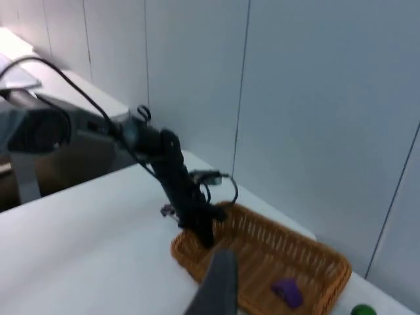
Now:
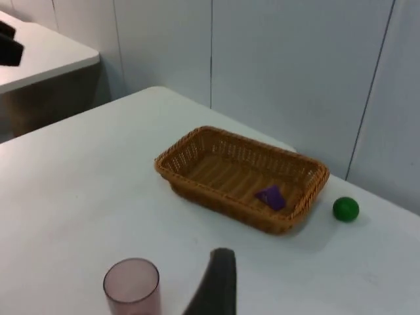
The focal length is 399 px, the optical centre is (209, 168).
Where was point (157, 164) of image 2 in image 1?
[174, 248]
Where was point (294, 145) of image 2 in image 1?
[316, 232]
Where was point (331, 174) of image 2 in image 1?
[353, 272]
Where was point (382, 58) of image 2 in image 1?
[409, 166]
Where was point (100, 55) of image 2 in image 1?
[129, 111]
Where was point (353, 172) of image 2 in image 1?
[374, 270]
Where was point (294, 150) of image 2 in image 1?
[315, 238]
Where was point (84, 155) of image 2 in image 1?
[104, 225]
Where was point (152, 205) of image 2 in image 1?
[165, 289]
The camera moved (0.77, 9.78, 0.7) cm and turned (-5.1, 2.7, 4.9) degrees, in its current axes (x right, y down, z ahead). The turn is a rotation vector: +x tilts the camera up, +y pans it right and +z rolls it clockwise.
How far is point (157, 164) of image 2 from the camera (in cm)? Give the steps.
Match in image 1: (174, 248)
Lens distortion: small
Without the rotation = (174, 248) rotated by (5.1, -2.7, -4.9) degrees = (161, 215)
Parallax in y = 215 - 164 = 51 px
Pixels from centre = 215 - 168 = 47 px
Depth = (focal length * move down - pixels from centre * move ahead) / parallax = (399 * 9.78 - 47 * 0.7) / 51 = (3902.22 - 32.9) / 51 = 3869.32 / 51 = 75.9 cm
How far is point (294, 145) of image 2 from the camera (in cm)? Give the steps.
Match in image 1: (316, 232)
Lens distortion: small
Without the rotation = (316, 232) rotated by (5.1, -2.7, -4.9) degrees = (299, 187)
Parallax in y = 187 - 145 = 42 px
Pixels from centre = 187 - 168 = 19 px
Depth = (focal length * move down - pixels from centre * move ahead) / parallax = (399 * 9.78 - 19 * 0.7) / 42 = (3902.22 - 13.3) / 42 = 3888.92 / 42 = 92.6 cm
